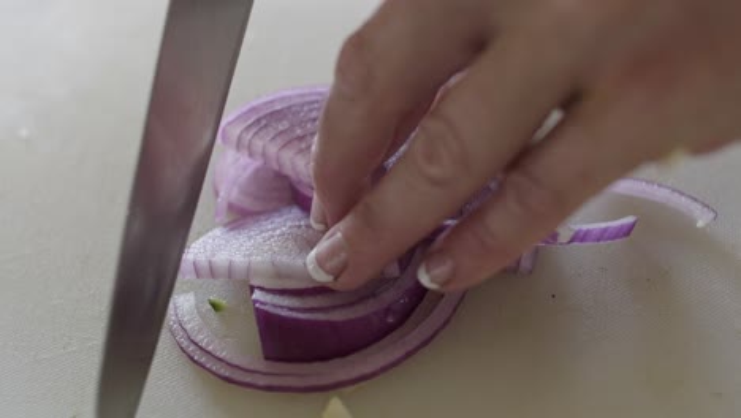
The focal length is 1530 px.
(1) How far should the jaws open to grab the chopped onion piece at <667, 198> in mm?
Solution: 5 mm
(2) Range to the onion slice at <307, 372>?
1) 811 mm 2) 370 mm
Solution: 2
(3) What is the depth value of the chopped onion piece at <667, 198>?
1) 784 mm 2) 407 mm 3) 211 mm 4) 1511 mm
Solution: 2
